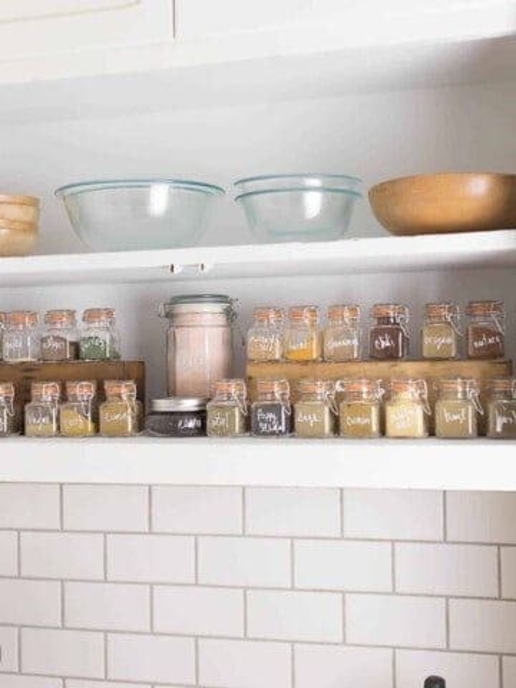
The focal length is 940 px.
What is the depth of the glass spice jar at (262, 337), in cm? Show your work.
Opposite edges: (264, 307), (264, 362)
True size: about 9.0 cm
Apparent size = 362 - 307 = 55 px
Depth = focal length * true size / apparent size = 940 * 9.0 / 55 = 153.8 cm
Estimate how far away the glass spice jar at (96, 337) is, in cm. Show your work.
Opposite edges: (99, 307), (99, 361)
True size: about 9.2 cm
Apparent size = 361 - 307 = 54 px
Depth = focal length * true size / apparent size = 940 * 9.2 / 54 = 160.1 cm
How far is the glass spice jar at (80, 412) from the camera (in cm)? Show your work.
Opposite edges: (78, 380), (78, 437)
True size: about 9.4 cm
Apparent size = 437 - 380 = 57 px
Depth = focal length * true size / apparent size = 940 * 9.4 / 57 = 155.0 cm
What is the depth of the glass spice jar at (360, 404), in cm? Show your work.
Opposite edges: (360, 378), (360, 438)
True size: about 9.2 cm
Apparent size = 438 - 378 = 60 px
Depth = focal length * true size / apparent size = 940 * 9.2 / 60 = 144.1 cm
